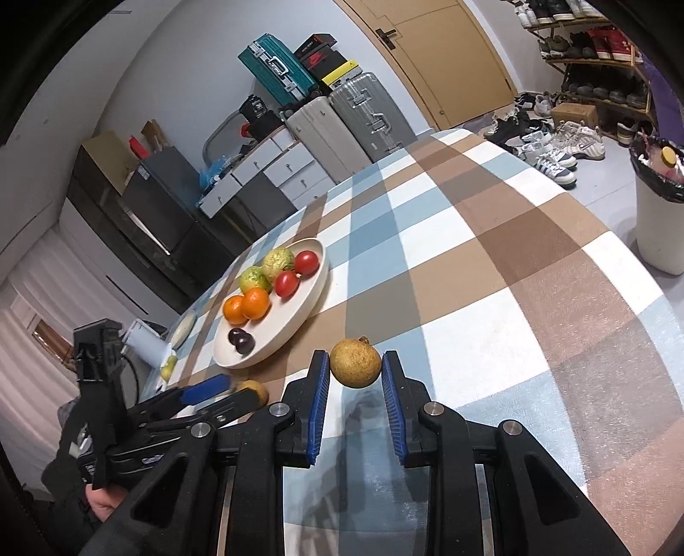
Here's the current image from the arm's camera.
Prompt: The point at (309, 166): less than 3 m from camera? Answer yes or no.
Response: Yes.

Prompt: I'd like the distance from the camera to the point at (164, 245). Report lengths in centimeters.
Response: The z-distance from the camera to the point at (164, 245) is 212.3 cm.

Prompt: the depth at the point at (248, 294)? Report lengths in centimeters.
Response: The depth of the point at (248, 294) is 32.2 cm.

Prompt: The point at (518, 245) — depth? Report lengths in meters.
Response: In camera coordinates, the point at (518, 245) has a depth of 0.171 m.

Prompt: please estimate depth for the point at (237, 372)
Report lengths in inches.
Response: The distance between the lens and the point at (237, 372) is 11.4 in.

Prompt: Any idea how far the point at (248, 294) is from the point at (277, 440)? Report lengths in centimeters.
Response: The direct distance between the point at (248, 294) and the point at (277, 440) works out to 29.1 cm.

